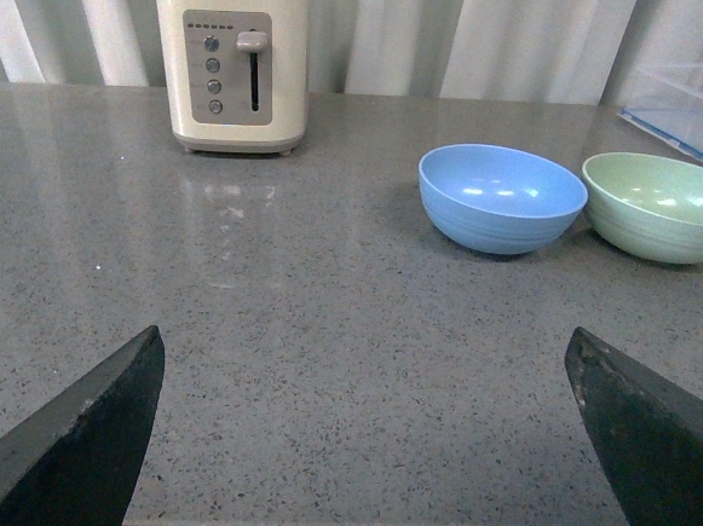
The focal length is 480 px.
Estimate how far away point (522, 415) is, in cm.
26.3
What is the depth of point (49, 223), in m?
0.41
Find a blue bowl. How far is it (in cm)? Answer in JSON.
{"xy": [500, 198], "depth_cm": 44.4}
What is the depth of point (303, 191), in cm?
47.9
